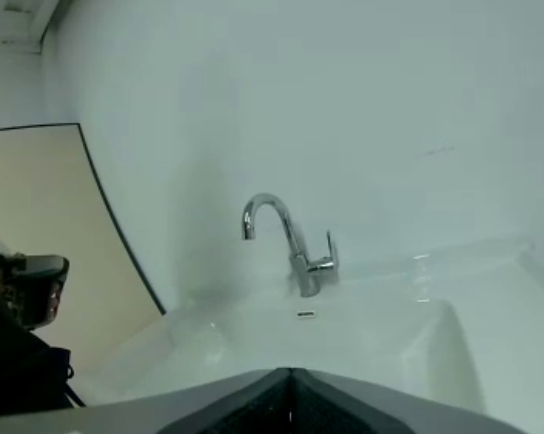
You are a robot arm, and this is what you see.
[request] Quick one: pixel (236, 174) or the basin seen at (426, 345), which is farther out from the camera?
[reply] pixel (236, 174)
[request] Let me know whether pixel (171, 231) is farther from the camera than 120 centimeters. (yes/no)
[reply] No
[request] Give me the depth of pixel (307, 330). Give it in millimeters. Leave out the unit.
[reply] 491
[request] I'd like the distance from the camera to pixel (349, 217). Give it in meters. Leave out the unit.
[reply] 0.534
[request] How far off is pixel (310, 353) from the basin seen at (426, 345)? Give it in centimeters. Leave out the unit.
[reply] 26.1
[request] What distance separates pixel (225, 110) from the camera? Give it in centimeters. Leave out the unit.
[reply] 63.9
